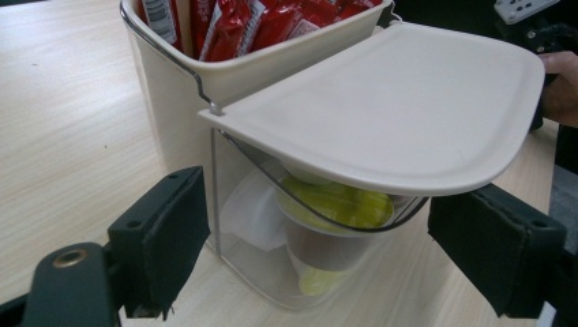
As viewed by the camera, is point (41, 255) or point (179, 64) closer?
point (179, 64)

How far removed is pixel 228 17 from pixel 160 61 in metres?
0.031

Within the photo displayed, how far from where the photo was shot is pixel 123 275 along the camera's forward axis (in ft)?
0.209

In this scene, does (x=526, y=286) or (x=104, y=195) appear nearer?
(x=526, y=286)

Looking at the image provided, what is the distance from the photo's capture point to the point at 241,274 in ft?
0.624

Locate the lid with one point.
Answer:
(401, 102)

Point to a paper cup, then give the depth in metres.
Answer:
(327, 248), 0.119 metres

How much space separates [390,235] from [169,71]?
7.97 inches

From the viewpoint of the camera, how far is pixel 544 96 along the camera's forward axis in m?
0.339

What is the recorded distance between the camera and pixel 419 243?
0.238 meters

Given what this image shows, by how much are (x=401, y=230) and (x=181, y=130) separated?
19.3 centimetres

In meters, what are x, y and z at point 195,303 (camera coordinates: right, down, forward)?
(-0.056, 0.084, 0.177)

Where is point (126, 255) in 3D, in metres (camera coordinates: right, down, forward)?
(-0.036, 0.020, 0.064)

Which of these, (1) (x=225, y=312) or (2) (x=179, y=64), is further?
(1) (x=225, y=312)

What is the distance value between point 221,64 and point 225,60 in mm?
14

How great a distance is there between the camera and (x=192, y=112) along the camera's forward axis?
115 millimetres

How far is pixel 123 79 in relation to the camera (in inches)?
11.84

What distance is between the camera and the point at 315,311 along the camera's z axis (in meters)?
0.188

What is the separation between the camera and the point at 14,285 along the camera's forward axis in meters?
0.166
